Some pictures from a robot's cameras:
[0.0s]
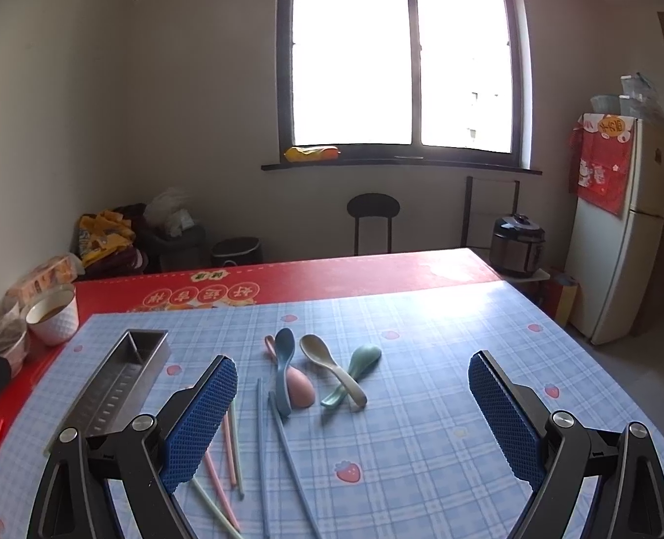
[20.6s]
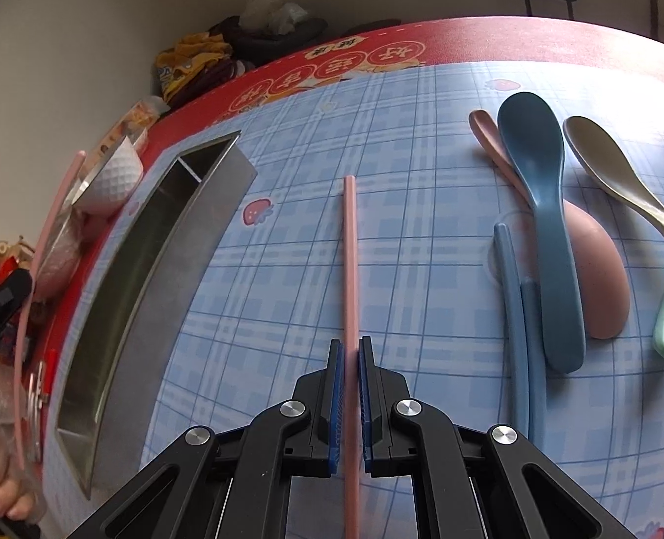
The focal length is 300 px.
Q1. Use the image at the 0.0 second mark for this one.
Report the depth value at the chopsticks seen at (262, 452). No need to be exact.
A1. About 278 millimetres.

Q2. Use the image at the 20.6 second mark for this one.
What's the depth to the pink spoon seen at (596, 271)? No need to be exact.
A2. It's roughly 83 millimetres from the lens.

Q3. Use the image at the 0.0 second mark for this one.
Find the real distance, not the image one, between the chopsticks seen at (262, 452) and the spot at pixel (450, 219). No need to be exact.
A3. Best guess: 1499 millimetres.

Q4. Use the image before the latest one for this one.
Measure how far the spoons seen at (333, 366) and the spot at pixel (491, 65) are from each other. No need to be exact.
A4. That's roughly 1894 millimetres.

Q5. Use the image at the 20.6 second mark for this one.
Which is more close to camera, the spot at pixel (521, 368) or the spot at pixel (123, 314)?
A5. The nearer one is the spot at pixel (521, 368).

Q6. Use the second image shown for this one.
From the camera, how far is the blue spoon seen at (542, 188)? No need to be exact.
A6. Around 109 millimetres.

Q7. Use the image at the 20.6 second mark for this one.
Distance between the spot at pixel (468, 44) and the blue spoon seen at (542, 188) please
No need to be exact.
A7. Somewhere around 259 millimetres.

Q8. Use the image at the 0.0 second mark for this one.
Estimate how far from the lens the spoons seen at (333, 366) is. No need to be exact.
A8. That's 389 millimetres.

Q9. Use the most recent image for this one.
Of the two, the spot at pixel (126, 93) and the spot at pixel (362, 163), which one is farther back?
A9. the spot at pixel (126, 93)

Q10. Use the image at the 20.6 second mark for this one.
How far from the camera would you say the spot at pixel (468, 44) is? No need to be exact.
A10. 243 millimetres or so.

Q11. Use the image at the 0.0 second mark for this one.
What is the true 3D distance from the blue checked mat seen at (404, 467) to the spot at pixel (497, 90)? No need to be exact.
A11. ~1937 millimetres

